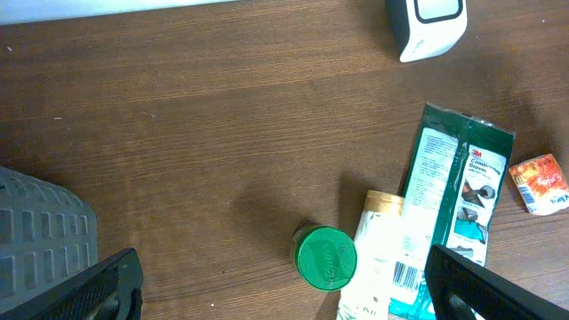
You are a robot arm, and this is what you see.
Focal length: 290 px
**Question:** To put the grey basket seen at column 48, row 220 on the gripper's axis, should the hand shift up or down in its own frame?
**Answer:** Down.

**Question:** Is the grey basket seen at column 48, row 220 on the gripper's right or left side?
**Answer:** Left.

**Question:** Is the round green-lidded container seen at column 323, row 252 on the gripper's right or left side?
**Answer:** Right.

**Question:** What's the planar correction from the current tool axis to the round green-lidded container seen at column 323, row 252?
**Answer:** 0.041 meters to the right and 0.152 meters down.

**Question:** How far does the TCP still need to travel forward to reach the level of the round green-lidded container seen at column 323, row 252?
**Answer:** 0.163 meters.

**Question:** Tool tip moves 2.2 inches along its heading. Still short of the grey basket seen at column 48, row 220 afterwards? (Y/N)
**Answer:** Y.

